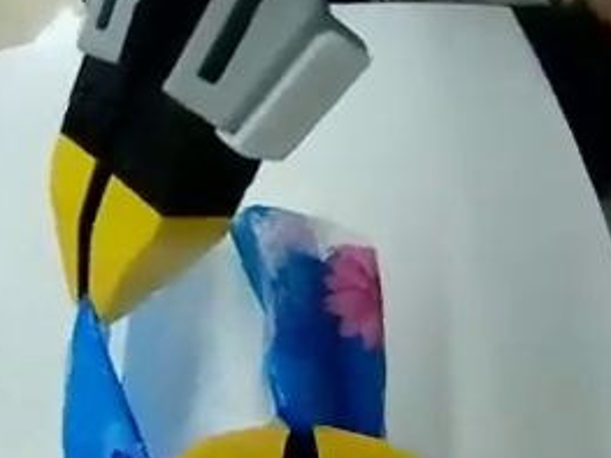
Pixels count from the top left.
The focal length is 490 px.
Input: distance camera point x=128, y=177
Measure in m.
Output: 0.105 metres
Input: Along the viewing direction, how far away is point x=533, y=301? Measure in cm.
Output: 33.1 centimetres
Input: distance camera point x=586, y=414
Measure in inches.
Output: 10.8 inches
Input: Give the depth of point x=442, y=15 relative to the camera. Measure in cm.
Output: 57.6 centimetres
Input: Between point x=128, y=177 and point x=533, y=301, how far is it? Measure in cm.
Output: 31.3 centimetres
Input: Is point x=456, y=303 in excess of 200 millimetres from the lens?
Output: yes
